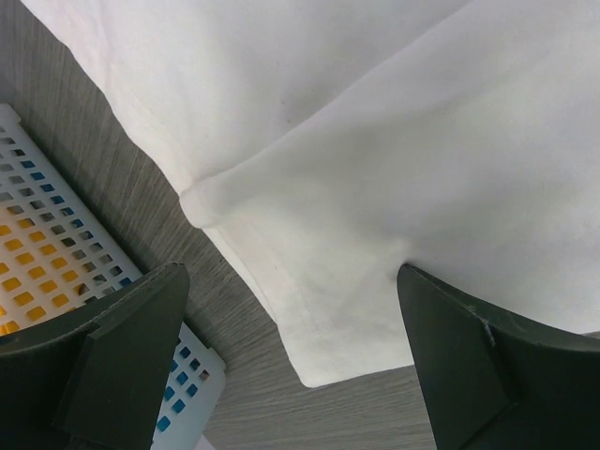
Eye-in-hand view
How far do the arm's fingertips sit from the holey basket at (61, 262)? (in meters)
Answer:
0.163
